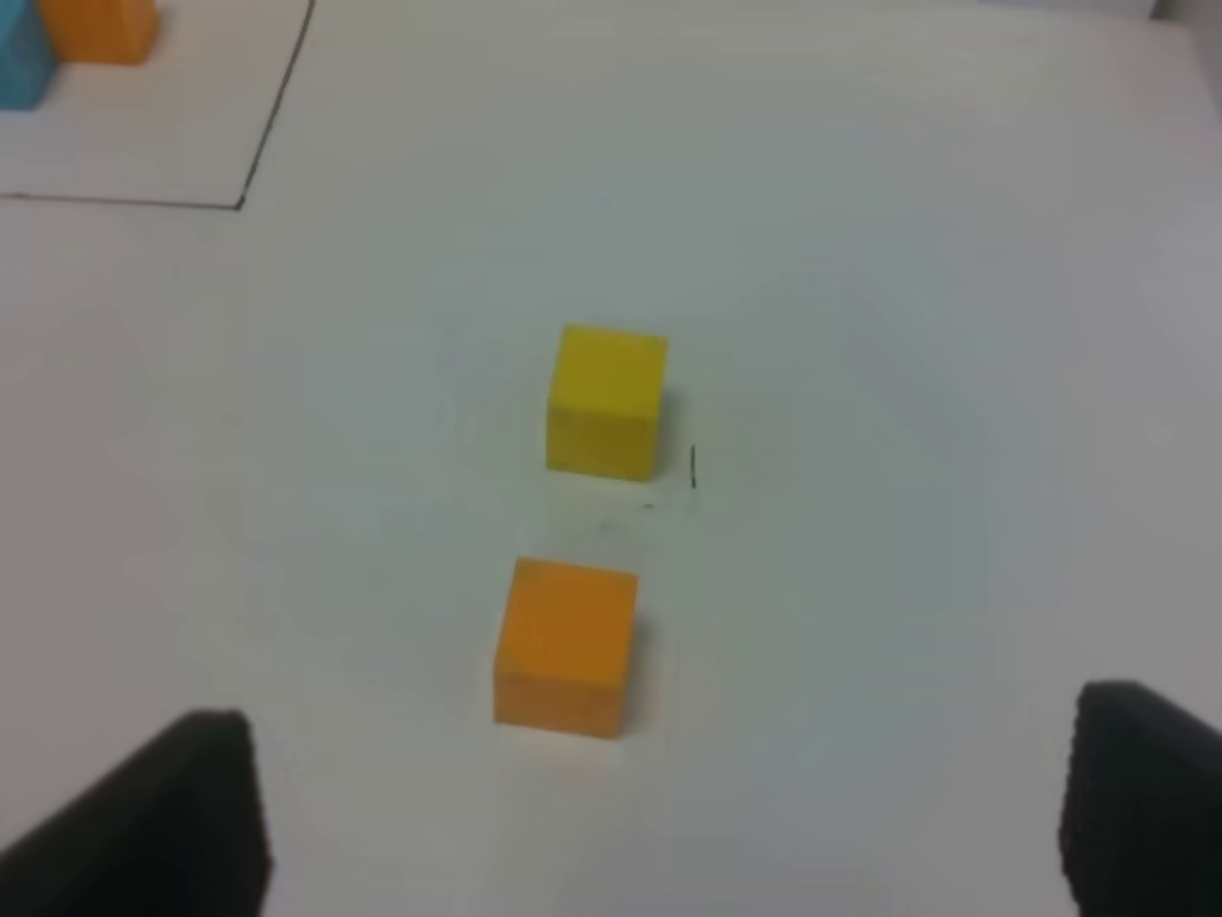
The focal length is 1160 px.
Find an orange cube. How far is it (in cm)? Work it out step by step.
Position in the image: (566, 646)
Opposite edges: (552, 731), (576, 566)
Apparent size = √((576 - 552)² + (731 - 566)²) = 167 px
Physical size ≈ 5.5 cm
Distance from the camera = focal length × physical size / apparent size = 1160 × 5.5 / 167 = 38.2 cm
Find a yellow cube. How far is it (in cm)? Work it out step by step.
Position in the image: (608, 402)
Opposite edges: (596, 476), (615, 330)
Apparent size = √((615 - 596)² + (476 - 330)²) = 147 px
Physical size ≈ 5.7 cm
Distance from the camera = focal length × physical size / apparent size = 1160 × 5.7 / 147 = 45.0 cm
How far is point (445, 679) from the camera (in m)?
0.398
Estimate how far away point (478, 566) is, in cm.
42.6
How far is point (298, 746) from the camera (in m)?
0.380
